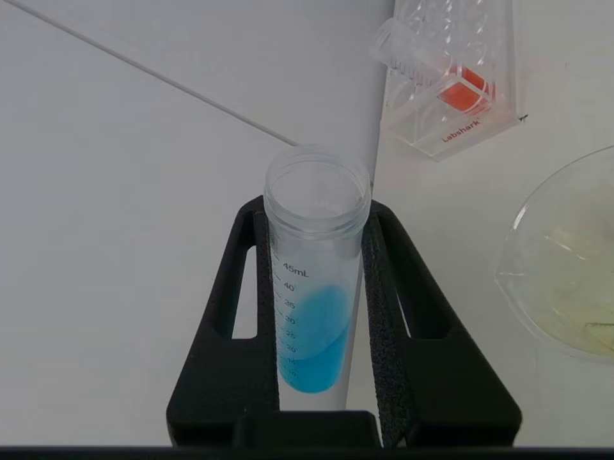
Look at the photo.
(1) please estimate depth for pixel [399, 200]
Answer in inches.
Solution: about 17.6 in
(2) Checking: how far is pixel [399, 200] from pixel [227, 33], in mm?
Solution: about 250 mm
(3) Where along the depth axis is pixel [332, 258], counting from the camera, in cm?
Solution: about 12.0 cm
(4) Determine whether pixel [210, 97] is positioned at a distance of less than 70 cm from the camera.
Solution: yes
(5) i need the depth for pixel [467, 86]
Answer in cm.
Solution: about 31.7 cm
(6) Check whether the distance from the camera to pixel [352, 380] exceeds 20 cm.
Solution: yes
